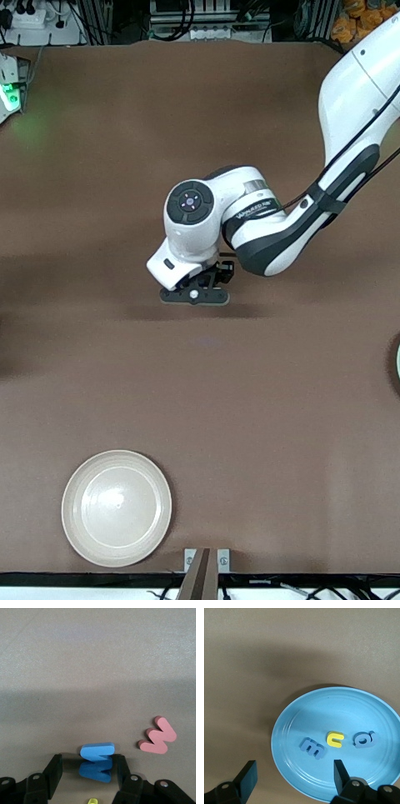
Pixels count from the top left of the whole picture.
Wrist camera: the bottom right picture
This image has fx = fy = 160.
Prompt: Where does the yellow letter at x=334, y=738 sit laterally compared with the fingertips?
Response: 0.057 m right.

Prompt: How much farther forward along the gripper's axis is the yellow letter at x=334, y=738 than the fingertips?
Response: That'd be 0.081 m.

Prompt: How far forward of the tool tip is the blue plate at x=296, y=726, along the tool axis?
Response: Around 0.086 m forward.

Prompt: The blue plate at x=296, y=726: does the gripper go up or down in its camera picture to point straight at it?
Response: Move the hand up.

